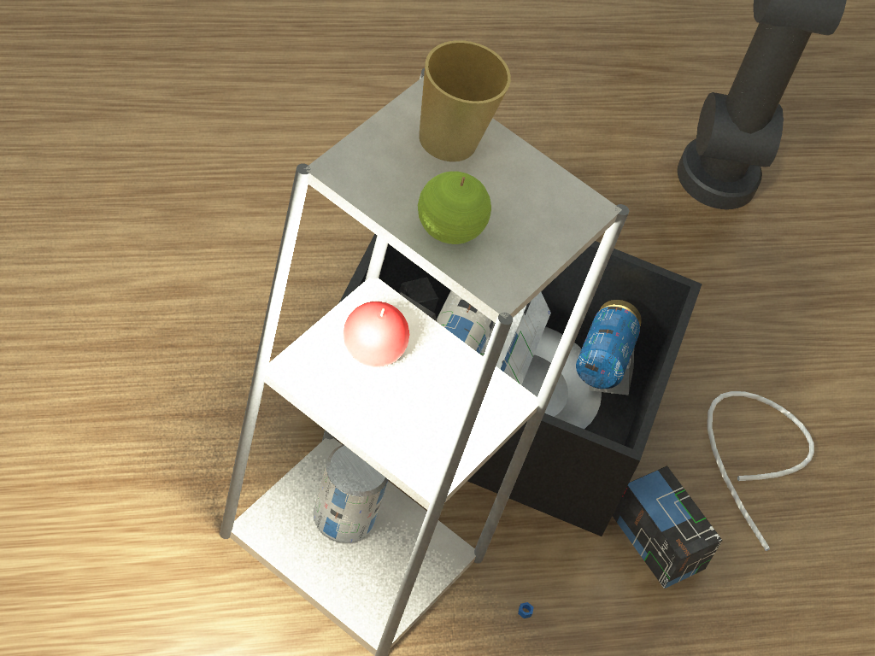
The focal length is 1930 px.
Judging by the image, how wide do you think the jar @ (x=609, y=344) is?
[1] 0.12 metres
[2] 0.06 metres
2
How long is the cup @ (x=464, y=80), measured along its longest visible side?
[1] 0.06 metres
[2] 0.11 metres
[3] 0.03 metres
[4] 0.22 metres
2
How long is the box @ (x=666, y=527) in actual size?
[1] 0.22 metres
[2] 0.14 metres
2
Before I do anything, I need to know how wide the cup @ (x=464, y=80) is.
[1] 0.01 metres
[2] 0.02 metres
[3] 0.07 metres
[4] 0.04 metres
3
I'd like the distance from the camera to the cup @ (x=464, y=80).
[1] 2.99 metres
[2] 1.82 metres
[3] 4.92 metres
2
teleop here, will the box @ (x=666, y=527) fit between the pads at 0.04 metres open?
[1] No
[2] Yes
1
